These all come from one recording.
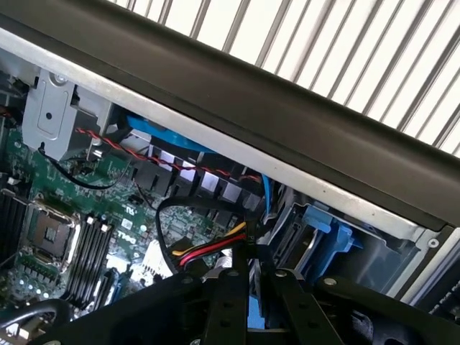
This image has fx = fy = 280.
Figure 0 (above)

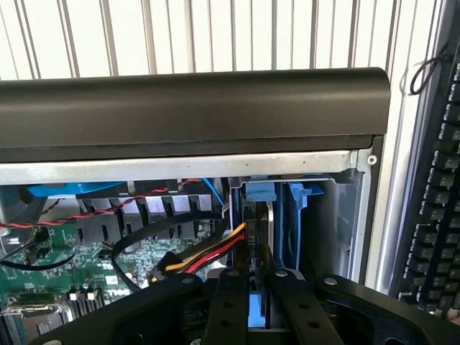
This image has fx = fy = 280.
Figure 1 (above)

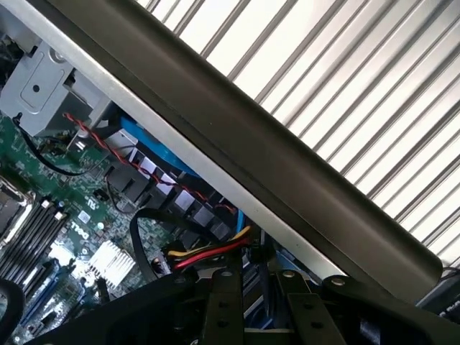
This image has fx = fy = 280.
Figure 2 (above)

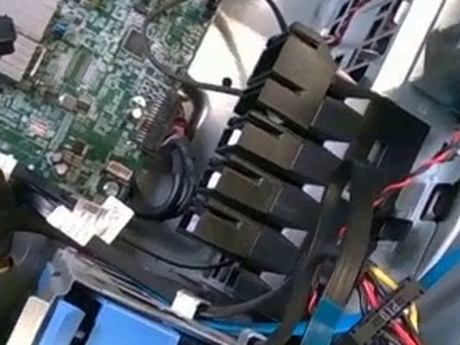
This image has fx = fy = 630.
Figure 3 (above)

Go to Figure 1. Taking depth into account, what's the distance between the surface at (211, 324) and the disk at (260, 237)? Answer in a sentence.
In the real scene, the surface at (211, 324) and the disk at (260, 237) are separated by 4 inches, point to point.
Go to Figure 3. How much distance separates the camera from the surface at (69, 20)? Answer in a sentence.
Judging by eye, the surface at (69, 20) is 13 inches from the camera.
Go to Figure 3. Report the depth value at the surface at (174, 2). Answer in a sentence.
The z-distance from the camera to the surface at (174, 2) is 13 inches.
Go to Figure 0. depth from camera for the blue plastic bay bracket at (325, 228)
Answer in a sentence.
The blue plastic bay bracket at (325, 228) has a depth from the camera of 6 inches.
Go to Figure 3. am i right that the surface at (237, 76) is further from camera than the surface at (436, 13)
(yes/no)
Yes.
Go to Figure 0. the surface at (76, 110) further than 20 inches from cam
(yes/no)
No.
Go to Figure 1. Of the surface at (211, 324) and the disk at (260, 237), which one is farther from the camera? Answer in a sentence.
Depth comparison of the disk at (260, 237) and the surface at (211, 324): the farther is the disk at (260, 237).
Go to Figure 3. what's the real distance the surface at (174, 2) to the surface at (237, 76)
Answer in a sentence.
The segment joining the surface at (174, 2) and the surface at (237, 76) has a length of 2 inches.
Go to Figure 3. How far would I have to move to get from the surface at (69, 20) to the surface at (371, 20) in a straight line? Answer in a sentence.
The segment joining the surface at (69, 20) and the surface at (371, 20) has a length of 6 inches.
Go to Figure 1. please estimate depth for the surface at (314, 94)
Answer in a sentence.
The surface at (314, 94) appears at a camera distance of 5 inches.
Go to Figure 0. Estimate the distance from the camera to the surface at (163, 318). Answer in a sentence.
The photo places the surface at (163, 318) at a depth of 4 inches.
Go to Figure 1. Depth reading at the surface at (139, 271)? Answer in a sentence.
From where the picture was taken, the surface at (139, 271) is about 13 inches away.
